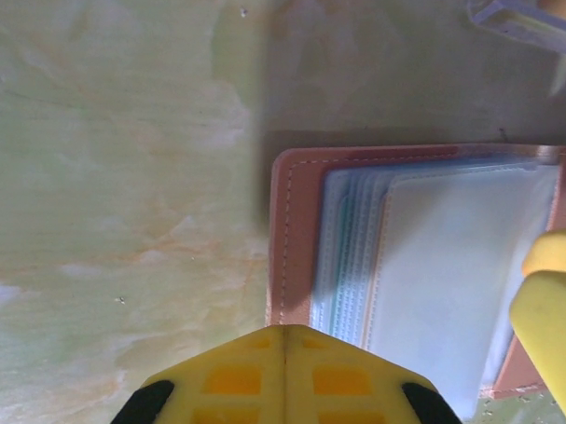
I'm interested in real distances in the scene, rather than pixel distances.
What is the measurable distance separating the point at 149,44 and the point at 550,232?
11.6cm

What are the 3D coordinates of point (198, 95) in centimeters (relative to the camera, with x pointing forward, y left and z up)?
(7.7, 1.8, 2.5)

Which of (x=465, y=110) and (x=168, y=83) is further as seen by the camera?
(x=465, y=110)

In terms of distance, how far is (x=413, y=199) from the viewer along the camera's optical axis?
0.093 meters

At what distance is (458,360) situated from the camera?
4.81 inches

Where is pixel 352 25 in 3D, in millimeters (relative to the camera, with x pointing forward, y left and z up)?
(86, -16, 44)

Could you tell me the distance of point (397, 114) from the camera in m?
0.100

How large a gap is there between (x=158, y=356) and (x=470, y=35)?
0.398 ft

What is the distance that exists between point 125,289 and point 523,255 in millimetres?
125

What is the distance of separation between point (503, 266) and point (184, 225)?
101 mm

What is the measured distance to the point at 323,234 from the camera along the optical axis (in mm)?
92

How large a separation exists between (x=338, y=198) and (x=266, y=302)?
37mm

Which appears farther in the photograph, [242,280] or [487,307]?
[487,307]

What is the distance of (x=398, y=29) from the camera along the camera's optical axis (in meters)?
0.091

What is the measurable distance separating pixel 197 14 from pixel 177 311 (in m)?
0.069

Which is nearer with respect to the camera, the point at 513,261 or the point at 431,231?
the point at 431,231

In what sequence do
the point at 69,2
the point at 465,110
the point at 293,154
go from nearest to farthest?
the point at 69,2, the point at 293,154, the point at 465,110

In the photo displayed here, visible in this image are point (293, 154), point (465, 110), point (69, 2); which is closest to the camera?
point (69, 2)

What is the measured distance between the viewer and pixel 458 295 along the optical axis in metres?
0.113

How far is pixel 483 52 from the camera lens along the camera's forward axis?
4.11 inches

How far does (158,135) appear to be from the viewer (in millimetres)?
77

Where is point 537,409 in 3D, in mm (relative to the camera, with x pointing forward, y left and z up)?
(203, -141, -109)

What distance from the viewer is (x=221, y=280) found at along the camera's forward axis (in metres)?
0.095
